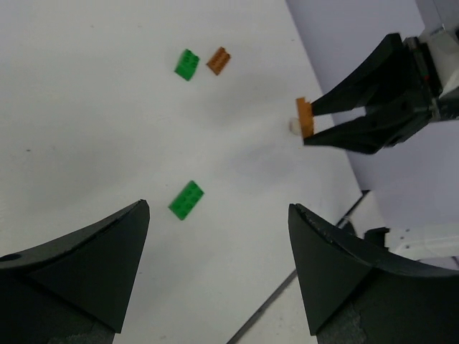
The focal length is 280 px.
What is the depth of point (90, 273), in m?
0.090
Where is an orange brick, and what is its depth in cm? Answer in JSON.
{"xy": [220, 57], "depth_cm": 57.9}
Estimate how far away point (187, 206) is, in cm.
45.8
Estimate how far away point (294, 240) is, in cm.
13.9
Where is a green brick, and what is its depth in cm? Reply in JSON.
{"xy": [183, 203], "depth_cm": 45.7}
